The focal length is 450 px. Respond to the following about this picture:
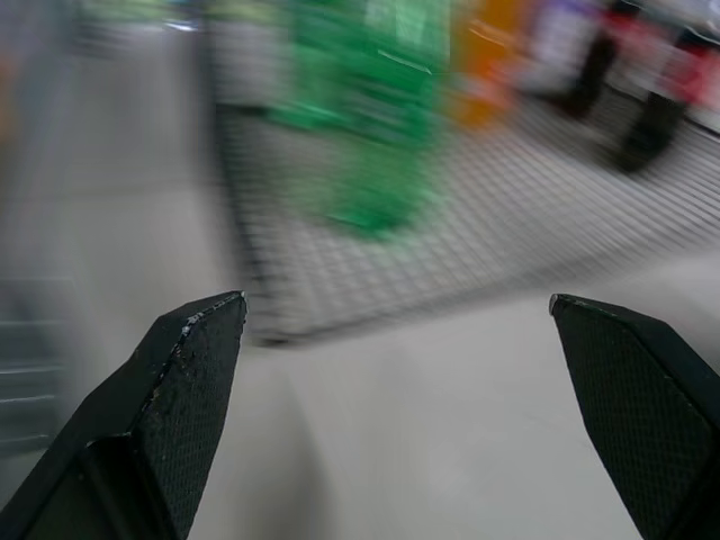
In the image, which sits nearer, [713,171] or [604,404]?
[604,404]

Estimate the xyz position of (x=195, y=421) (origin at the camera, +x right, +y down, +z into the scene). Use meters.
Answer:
(-0.027, 0.024, 0.072)

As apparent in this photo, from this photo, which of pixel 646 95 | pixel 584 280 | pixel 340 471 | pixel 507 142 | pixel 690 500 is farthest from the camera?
pixel 507 142

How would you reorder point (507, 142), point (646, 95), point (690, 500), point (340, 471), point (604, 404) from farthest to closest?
point (507, 142) → point (646, 95) → point (340, 471) → point (604, 404) → point (690, 500)

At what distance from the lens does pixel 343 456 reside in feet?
0.541

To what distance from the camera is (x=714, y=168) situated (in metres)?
0.384

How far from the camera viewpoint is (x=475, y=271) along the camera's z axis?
262 mm

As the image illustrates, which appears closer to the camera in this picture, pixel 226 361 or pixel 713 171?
pixel 226 361

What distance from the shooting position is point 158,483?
0.198 feet

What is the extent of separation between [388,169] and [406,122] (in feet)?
0.097

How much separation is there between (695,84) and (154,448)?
40.3 cm

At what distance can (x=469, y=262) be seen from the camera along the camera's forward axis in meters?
0.268

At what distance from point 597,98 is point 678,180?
0.110 metres

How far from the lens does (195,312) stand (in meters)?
0.080

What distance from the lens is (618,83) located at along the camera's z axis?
380 millimetres

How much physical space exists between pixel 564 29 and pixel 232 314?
0.508 m

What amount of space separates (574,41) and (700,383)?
1.566ft

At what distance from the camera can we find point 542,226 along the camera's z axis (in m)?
0.301

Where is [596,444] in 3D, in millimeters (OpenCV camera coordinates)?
(46, 34, 85)

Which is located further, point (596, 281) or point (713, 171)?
point (713, 171)

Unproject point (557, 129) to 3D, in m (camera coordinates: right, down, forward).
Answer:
(0.191, -0.137, 0.425)

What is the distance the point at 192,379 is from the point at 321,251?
19.7 cm

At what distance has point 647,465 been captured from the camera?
69 mm
